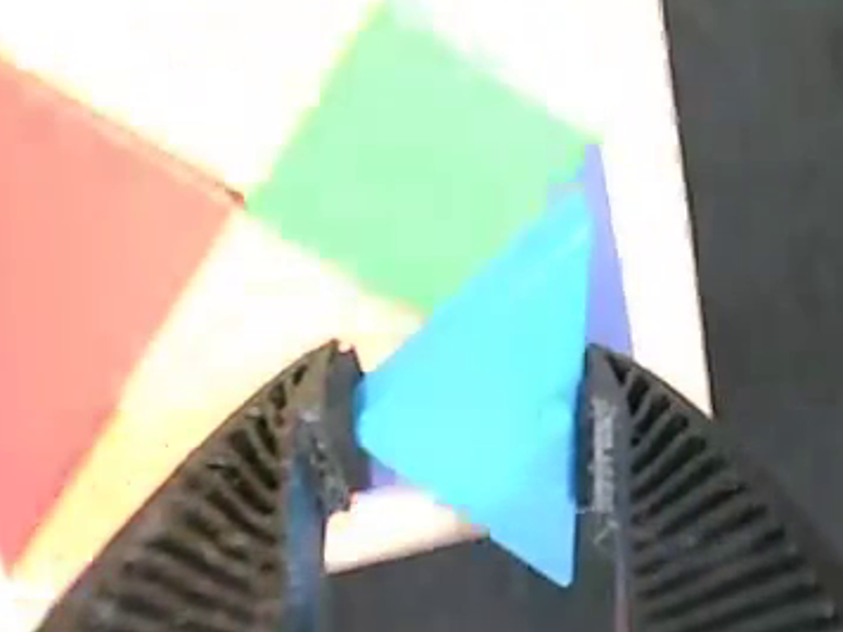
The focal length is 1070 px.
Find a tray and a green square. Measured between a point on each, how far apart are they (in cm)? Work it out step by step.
Tray: pixel (647, 46), depth: about 16.0 cm
Green square: pixel (417, 152), depth: about 15.1 cm
Offset across the image: about 3.7 cm
Depth offset = 16.0 - 15.1 = 0.9 cm
Distance = sqrt(offset across the image^2 + depth offset^2) = sqrt(3.7^2 + 0.9^2) = 3.8 cm
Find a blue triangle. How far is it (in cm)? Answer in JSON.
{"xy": [488, 387], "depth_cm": 13.8}
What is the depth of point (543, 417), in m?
0.139
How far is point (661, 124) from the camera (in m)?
0.165
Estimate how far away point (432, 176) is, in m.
0.153
